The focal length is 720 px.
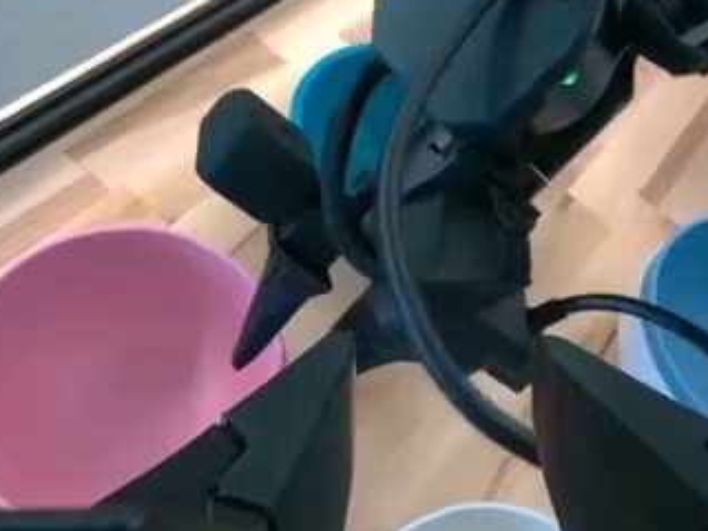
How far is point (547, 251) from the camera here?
515mm

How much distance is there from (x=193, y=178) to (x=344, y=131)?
244 millimetres

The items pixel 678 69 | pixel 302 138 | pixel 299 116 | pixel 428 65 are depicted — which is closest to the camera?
pixel 428 65

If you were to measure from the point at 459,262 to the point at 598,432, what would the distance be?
0.180 meters

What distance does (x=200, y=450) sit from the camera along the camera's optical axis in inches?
2.75

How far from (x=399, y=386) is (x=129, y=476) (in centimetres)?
16.3

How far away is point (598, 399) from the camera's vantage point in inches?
3.16

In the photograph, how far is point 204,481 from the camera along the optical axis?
6.4 cm

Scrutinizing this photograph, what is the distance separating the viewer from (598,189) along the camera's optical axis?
21.79 inches

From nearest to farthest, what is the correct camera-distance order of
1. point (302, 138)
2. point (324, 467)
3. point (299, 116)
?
point (324, 467) < point (302, 138) < point (299, 116)

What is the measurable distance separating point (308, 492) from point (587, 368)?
0.039 metres

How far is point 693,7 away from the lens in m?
0.243

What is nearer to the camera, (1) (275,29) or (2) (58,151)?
(2) (58,151)

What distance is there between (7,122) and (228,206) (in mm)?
151

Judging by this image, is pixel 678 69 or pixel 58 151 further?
pixel 58 151

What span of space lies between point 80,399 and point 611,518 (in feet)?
1.186

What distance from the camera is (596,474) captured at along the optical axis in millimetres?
81

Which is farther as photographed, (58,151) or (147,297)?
(58,151)

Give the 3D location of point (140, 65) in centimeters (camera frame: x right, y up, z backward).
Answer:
(-15.3, 14.4, -51.4)

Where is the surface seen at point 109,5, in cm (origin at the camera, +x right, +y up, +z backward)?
(-59.8, 63.7, -174.8)

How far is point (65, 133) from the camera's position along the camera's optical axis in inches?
19.21

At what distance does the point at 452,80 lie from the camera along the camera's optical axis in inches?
8.69

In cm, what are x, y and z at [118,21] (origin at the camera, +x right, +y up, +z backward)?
(-56.9, 59.2, -172.8)
